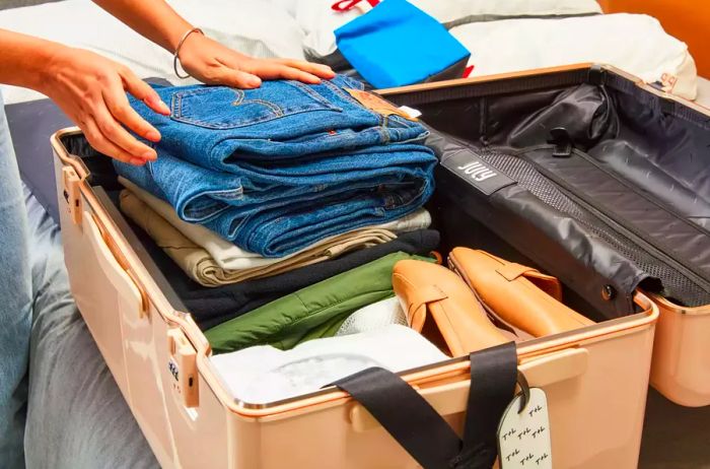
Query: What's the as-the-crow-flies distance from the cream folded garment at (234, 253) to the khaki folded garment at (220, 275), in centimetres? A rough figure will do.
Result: Estimated: 3 cm.
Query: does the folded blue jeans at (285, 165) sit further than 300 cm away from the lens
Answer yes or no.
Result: No.
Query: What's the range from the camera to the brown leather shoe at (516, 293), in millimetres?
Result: Its depth is about 1352 mm.
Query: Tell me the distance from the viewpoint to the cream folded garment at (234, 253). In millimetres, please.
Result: Maybe 1392 mm.
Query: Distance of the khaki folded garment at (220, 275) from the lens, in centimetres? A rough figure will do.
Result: That's 141 cm.
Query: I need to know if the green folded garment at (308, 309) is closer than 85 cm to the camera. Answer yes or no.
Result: No.
